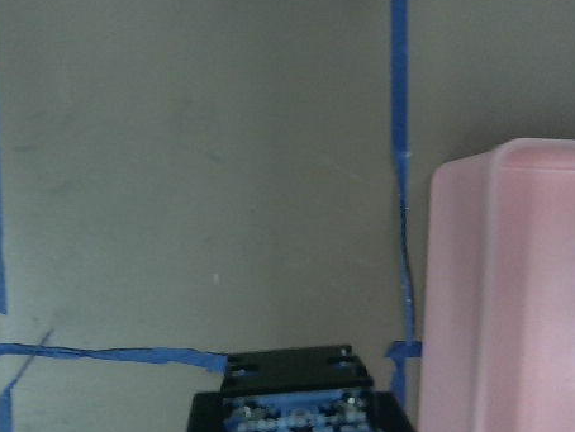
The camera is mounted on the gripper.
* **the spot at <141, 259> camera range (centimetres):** 34.0
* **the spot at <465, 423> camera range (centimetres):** 27.3
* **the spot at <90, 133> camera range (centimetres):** 33.2
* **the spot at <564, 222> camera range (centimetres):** 35.7
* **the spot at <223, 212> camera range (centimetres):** 34.2
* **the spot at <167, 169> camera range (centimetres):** 33.7
